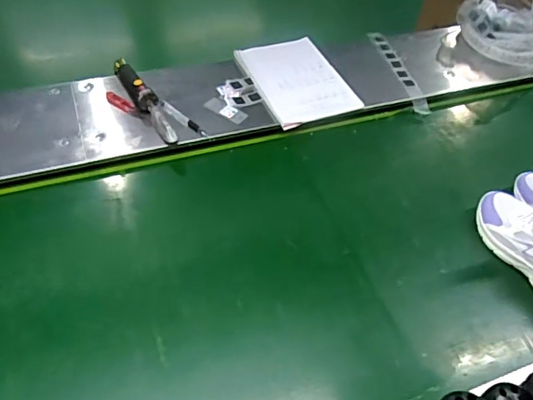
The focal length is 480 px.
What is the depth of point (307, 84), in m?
1.028
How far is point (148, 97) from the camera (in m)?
0.921
